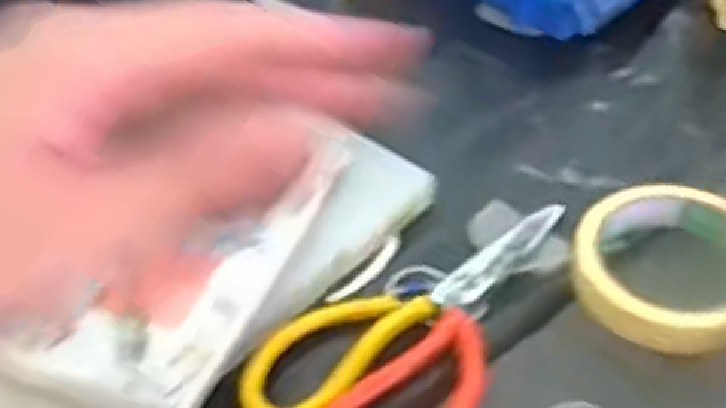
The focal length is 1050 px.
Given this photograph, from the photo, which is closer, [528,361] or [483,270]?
[528,361]

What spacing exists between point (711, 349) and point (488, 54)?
0.30 m

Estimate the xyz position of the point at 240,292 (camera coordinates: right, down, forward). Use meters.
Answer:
(-0.060, 0.043, 0.513)

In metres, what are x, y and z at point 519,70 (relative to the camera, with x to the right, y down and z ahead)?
(0.104, -0.089, 0.701)

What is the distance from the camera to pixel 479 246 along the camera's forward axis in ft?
1.85

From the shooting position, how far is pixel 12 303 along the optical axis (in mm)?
216

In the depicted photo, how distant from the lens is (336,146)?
0.59 meters

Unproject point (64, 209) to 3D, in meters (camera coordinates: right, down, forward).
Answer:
(-0.059, 0.001, 0.208)

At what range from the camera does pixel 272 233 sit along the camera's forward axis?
0.54 metres

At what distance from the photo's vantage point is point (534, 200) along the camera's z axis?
604 mm

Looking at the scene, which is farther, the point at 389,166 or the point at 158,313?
the point at 389,166

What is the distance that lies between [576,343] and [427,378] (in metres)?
0.07

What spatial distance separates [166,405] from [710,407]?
0.790 ft

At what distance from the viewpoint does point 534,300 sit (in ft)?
1.78

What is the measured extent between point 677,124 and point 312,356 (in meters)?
0.28

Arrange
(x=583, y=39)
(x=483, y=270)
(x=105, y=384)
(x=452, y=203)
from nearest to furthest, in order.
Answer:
(x=105, y=384), (x=483, y=270), (x=452, y=203), (x=583, y=39)

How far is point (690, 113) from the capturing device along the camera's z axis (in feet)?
2.12

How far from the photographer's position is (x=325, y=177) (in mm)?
574

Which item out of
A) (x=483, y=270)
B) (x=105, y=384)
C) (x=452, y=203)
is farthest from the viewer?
(x=452, y=203)

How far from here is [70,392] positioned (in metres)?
0.47

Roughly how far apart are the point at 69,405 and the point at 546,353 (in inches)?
8.63

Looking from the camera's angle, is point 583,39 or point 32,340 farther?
point 583,39

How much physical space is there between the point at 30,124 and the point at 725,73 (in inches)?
22.02
